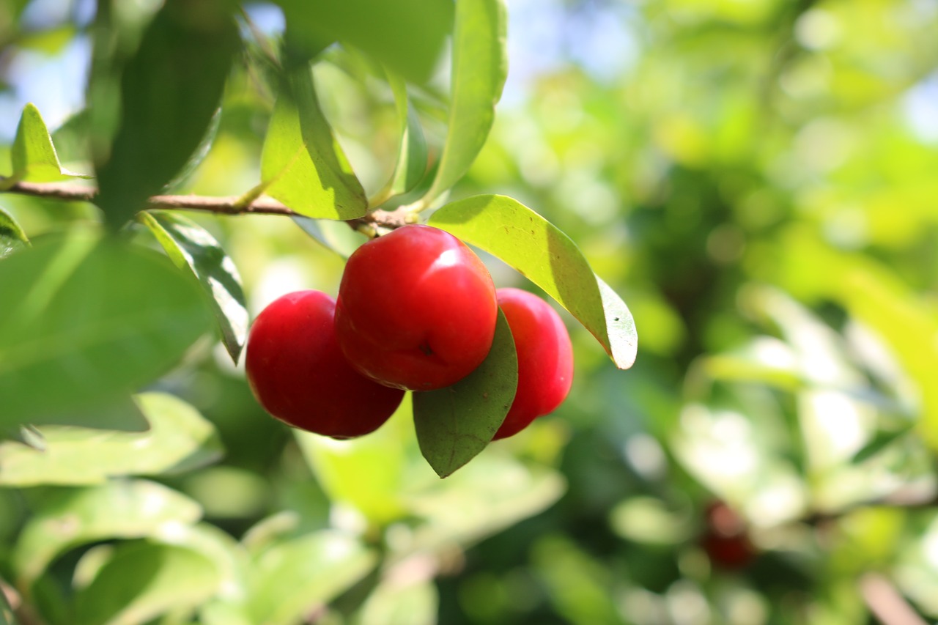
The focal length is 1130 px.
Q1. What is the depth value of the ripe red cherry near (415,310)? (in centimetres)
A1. Roughly 14.5 centimetres.

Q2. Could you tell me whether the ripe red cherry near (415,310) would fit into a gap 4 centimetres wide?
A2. Yes.

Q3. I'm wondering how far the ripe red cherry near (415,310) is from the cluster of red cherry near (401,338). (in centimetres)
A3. Roughly 0.4 centimetres.

